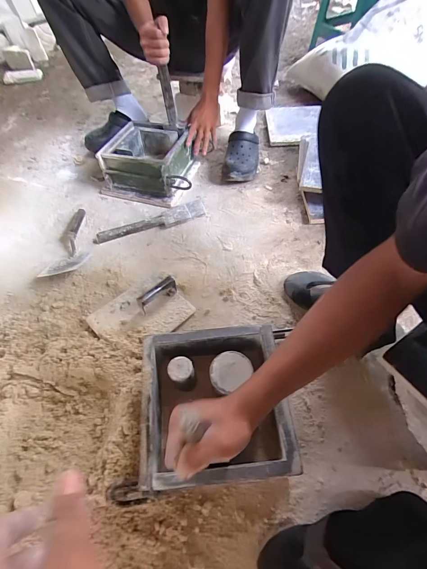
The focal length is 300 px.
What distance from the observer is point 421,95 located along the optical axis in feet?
1.400

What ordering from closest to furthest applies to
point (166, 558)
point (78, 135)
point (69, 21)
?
1. point (166, 558)
2. point (69, 21)
3. point (78, 135)

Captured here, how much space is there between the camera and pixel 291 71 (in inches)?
50.70

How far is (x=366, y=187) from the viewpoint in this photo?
51.4 cm

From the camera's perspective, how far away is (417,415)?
0.437 meters

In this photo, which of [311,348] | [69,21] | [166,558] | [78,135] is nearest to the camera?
[311,348]

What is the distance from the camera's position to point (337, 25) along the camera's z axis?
1445 millimetres

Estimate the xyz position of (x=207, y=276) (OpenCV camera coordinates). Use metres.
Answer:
(-0.015, -0.021, 0.782)

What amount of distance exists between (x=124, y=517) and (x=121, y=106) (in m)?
1.133

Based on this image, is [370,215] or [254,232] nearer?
[370,215]

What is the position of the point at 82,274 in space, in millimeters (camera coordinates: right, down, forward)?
(-353, -27, 796)

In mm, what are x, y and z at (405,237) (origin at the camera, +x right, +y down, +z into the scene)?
(200, -49, 309)

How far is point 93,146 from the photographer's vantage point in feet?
3.361

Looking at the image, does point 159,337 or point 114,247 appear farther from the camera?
point 114,247

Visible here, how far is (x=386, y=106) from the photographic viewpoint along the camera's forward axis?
1.424 feet

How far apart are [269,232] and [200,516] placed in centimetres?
66.9

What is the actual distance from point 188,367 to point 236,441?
0.235 metres

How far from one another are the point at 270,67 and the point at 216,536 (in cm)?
111.2

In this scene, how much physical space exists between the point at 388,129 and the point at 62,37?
3.004 feet

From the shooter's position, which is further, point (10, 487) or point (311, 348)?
point (10, 487)

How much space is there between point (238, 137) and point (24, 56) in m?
1.247

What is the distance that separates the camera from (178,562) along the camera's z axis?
0.468 m

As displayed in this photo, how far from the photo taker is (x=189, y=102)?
3.643ft
